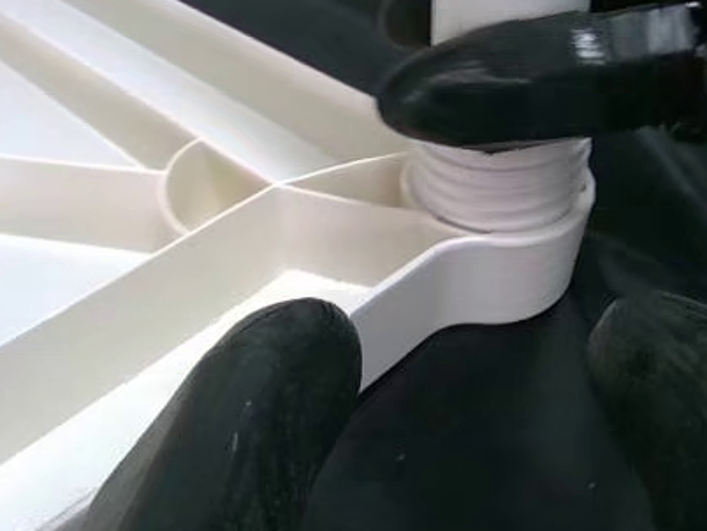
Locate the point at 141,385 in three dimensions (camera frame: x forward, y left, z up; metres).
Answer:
(0.154, 0.045, -0.026)

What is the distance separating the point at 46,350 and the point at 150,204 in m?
0.057

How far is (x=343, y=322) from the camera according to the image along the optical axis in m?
0.099

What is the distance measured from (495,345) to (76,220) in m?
0.114

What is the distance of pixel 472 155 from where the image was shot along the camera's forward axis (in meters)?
0.152

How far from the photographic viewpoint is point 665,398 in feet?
0.243

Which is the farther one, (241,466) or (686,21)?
(686,21)

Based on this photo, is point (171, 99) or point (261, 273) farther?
point (171, 99)

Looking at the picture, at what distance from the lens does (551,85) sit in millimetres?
131

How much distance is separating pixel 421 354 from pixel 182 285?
2.50 inches

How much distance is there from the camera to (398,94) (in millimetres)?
138

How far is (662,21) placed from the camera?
5.22 inches

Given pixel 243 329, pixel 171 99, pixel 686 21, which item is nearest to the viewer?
pixel 243 329

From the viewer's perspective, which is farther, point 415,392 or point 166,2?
point 166,2

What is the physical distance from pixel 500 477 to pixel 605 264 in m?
0.085

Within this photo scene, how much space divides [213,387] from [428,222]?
99 mm

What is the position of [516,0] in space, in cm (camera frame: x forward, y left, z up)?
(14.3, -3.3, 5.3)

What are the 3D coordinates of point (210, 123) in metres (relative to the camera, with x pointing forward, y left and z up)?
(0.239, 0.046, 0.046)

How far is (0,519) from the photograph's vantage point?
132 millimetres

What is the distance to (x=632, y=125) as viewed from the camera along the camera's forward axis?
0.459 ft

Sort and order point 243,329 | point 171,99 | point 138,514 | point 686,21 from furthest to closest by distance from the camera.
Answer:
point 171,99
point 686,21
point 243,329
point 138,514

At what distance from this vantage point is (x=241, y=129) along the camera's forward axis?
236 millimetres

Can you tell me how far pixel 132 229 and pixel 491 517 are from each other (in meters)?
0.115
